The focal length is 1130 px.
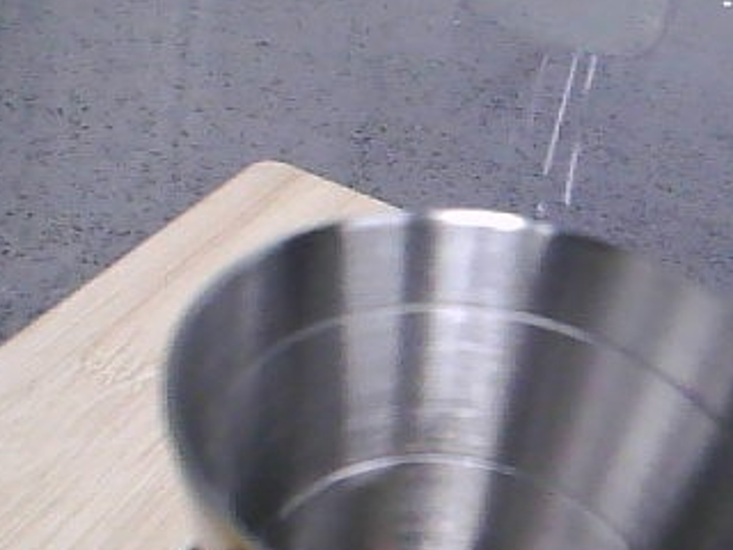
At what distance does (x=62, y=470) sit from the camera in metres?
0.25

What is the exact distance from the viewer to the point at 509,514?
101mm

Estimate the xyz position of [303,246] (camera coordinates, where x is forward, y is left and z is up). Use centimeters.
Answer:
(9.0, 0.5, 0.2)

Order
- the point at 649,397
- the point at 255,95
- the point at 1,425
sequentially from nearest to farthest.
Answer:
the point at 649,397
the point at 1,425
the point at 255,95

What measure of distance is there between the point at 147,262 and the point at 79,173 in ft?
0.26

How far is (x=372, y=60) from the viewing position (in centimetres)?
50.3

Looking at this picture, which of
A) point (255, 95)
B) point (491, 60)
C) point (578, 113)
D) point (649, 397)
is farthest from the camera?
point (491, 60)

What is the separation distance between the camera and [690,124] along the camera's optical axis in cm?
50.9

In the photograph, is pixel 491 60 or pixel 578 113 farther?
pixel 491 60

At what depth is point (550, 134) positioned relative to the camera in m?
0.47

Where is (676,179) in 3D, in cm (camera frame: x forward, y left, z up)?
(45.9, -12.9, 3.9)

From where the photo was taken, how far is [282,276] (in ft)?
0.29

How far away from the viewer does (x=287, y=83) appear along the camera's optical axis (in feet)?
1.53

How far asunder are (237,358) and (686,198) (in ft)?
1.27

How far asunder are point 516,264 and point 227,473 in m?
0.03

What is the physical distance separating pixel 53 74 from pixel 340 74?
0.382 ft

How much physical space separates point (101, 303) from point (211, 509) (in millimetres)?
229

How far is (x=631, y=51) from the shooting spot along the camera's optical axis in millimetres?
574

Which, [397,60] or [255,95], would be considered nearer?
[255,95]

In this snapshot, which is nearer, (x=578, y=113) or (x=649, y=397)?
(x=649, y=397)

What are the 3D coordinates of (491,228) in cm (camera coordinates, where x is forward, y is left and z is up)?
(9.7, -1.1, 0.4)

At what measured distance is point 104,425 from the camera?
26.0 cm

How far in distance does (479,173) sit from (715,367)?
0.34 meters
